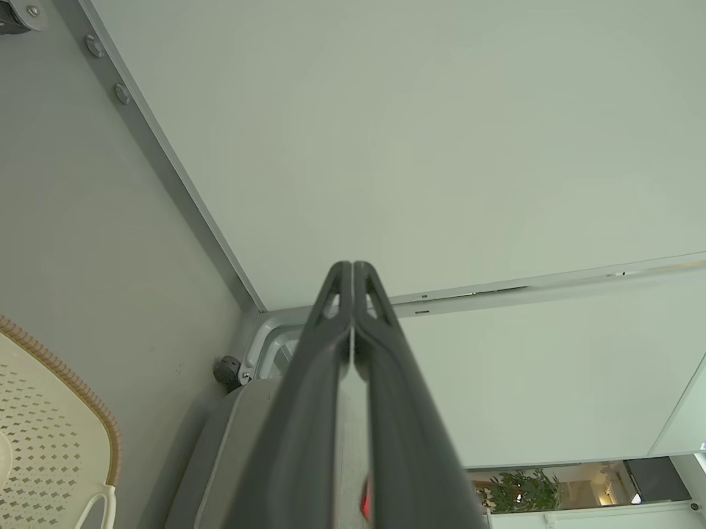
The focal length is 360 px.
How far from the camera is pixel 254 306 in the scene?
1005mm

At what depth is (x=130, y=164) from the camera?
2.077ft

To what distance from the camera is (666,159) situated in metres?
0.607

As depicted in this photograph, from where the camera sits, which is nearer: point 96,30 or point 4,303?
point 4,303

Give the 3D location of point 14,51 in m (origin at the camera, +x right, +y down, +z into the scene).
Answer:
(-0.460, -0.290, 0.446)

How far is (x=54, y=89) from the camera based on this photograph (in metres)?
0.500

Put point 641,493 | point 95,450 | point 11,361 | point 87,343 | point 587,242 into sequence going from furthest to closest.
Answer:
point 641,493 > point 587,242 > point 87,343 > point 95,450 > point 11,361

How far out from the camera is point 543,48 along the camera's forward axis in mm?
514

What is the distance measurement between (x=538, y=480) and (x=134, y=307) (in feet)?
17.322

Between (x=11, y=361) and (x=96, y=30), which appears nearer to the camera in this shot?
(x=11, y=361)

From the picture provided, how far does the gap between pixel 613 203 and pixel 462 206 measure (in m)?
0.274

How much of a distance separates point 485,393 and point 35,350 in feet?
3.504

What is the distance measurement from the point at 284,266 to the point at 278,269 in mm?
19

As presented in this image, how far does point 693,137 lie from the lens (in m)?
0.579

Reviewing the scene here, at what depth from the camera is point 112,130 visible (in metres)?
0.601

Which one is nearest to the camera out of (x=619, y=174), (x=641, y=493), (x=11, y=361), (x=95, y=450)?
(x=11, y=361)

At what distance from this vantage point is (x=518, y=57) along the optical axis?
524mm

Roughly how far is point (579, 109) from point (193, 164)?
2.184 ft

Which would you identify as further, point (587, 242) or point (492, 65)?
point (587, 242)

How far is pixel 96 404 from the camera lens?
1.169 feet

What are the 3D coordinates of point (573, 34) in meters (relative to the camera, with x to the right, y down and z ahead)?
(0.313, -0.326, 0.499)

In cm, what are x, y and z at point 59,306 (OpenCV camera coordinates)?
(-39.4, 5.7, 46.8)

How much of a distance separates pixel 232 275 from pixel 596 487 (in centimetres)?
518.3
